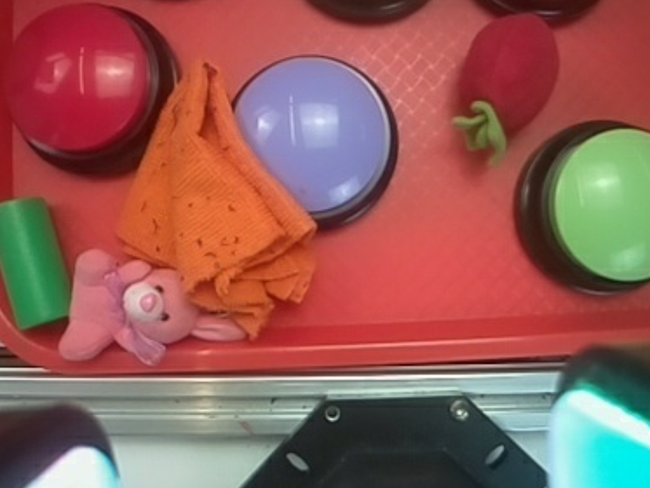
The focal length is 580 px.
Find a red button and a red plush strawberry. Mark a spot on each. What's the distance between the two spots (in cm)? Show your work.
Red button: pixel (81, 79), depth ≈ 26.6 cm
Red plush strawberry: pixel (509, 63), depth ≈ 25.7 cm
Gap in the image plane ≈ 19.8 cm
Depth gap = 26.6 - 25.7 = 0.9 cm
Straight-line distance = √(gap in the image plane² + depth gap²) = √(19.8² + 0.9²) = 19.8 cm
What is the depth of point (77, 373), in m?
0.29
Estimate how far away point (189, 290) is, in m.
0.26
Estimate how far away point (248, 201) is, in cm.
24.8
